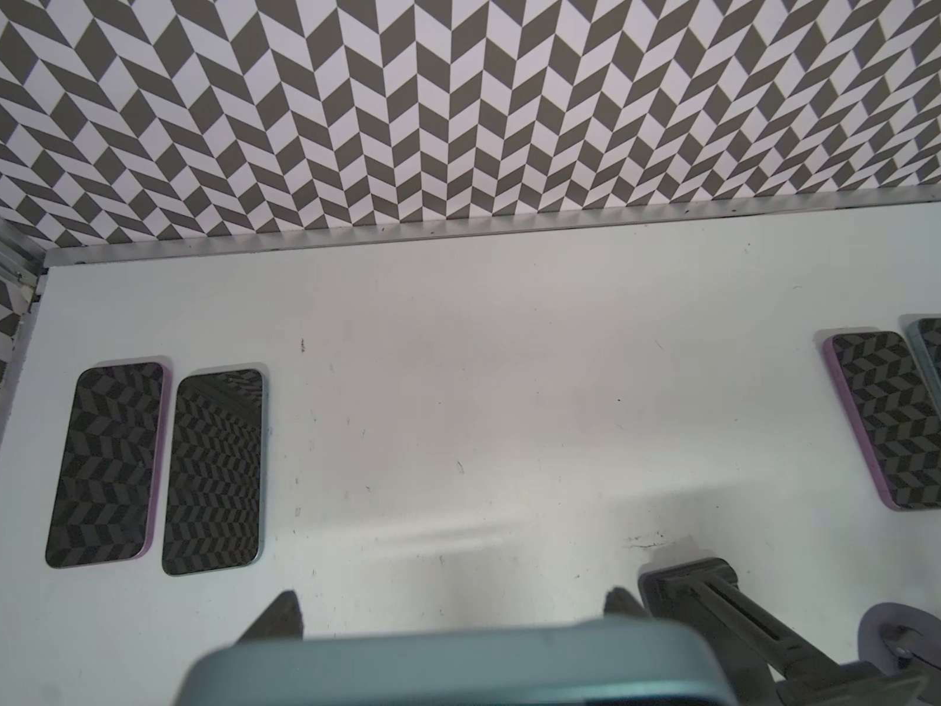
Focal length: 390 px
width (the phone at pixel (x=105, y=483)):
7.6 cm
the phone at pixel (x=105, y=483) depth value:
30.8 cm
